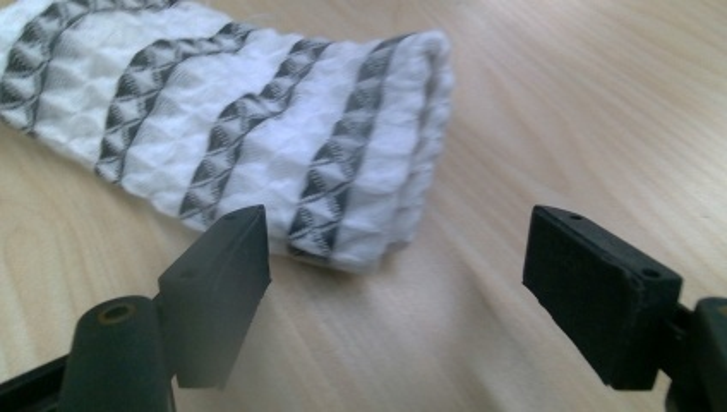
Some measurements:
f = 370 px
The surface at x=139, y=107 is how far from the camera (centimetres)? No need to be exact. 11cm
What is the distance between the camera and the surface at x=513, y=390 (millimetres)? 107mm
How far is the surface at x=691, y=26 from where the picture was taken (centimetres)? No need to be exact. 19cm
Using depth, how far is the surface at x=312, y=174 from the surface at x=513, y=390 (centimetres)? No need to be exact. 8cm
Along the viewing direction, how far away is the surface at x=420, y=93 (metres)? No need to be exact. 0.10m
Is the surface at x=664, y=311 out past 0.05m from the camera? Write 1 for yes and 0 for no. 1
